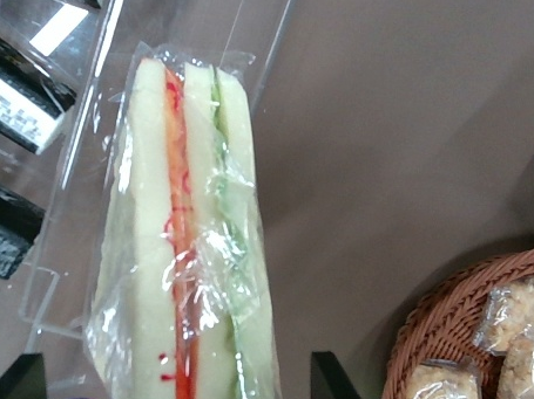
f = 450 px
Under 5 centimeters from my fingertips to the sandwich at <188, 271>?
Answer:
Yes.
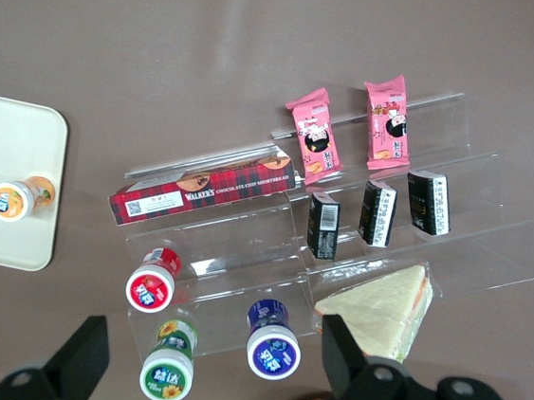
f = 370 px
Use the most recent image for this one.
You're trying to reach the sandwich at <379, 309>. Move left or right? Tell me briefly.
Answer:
My answer: right.
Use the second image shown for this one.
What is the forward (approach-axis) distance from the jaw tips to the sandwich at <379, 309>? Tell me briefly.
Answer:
About 23.8 centimeters.
